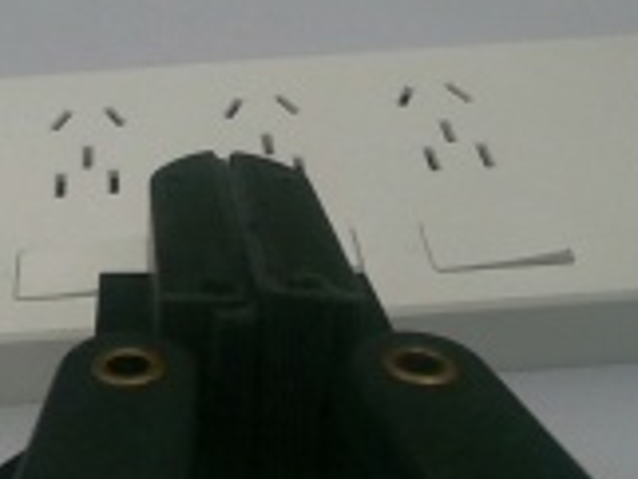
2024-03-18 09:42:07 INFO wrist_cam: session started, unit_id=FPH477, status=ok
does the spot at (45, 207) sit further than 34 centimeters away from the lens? Nope
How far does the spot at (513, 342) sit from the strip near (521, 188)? Roughly 3.6 centimeters in a straight line.
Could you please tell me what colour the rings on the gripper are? The rings on the gripper are a brassy gold colour.
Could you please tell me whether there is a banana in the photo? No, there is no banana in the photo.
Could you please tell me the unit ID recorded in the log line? The unit ID recorded in the log line is FPH477.
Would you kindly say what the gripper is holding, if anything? Nothing that can be seen.
